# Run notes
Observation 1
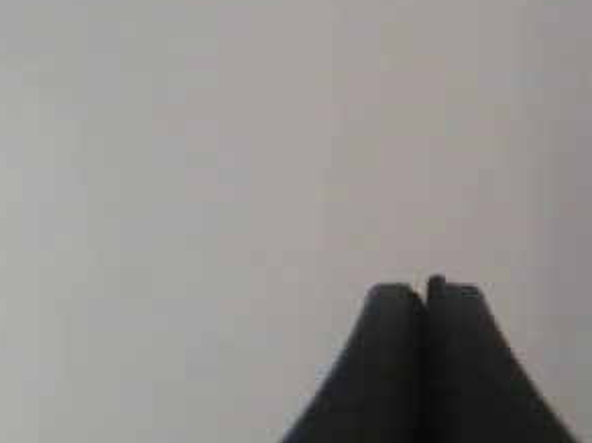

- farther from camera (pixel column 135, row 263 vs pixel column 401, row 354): pixel column 135, row 263
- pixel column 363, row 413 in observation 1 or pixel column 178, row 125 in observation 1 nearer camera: pixel column 363, row 413 in observation 1
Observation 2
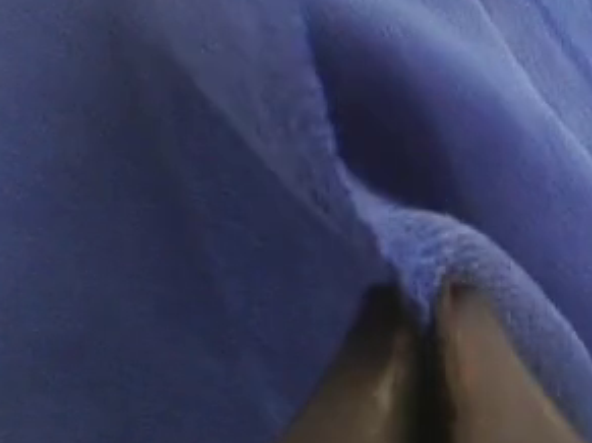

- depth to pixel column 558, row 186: 20.5 centimetres
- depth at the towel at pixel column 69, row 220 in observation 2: 18.3 centimetres
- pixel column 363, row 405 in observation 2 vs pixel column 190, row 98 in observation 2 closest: pixel column 363, row 405 in observation 2
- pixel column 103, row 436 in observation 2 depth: 17.8 centimetres
